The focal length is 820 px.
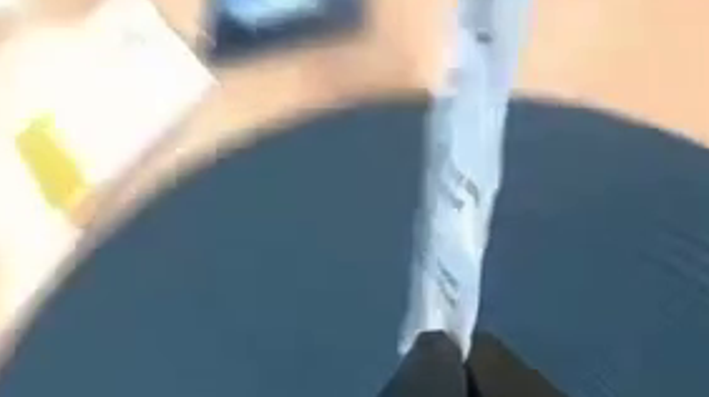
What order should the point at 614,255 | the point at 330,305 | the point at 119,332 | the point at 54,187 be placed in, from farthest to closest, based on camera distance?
the point at 54,187 → the point at 119,332 → the point at 330,305 → the point at 614,255

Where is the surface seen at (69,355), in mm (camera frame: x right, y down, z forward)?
(-105, 58, 301)

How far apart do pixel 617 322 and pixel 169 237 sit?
0.160 meters

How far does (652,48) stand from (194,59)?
0.168 metres

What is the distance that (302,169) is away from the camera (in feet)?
0.918

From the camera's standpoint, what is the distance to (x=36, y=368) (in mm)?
307

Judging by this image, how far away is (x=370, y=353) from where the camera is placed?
247 mm

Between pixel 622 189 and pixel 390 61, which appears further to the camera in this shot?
pixel 390 61

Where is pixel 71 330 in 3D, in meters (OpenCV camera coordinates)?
(-0.105, 0.049, 0.305)

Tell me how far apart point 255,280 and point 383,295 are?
48 mm

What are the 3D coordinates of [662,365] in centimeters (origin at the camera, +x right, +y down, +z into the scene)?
(8.1, 4.4, 20.9)

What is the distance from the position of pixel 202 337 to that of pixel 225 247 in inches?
1.26

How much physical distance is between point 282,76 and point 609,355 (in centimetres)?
15.2

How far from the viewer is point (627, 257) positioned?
22.2 cm

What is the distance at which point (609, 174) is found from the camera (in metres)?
0.231

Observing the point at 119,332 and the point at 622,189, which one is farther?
the point at 119,332

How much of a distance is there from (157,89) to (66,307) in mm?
91

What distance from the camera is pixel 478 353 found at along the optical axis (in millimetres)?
102

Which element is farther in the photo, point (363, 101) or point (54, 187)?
point (54, 187)

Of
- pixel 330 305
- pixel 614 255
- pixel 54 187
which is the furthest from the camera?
pixel 54 187

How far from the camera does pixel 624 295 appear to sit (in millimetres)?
219

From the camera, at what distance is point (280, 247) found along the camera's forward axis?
27.4 cm

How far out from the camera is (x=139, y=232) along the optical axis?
0.304m
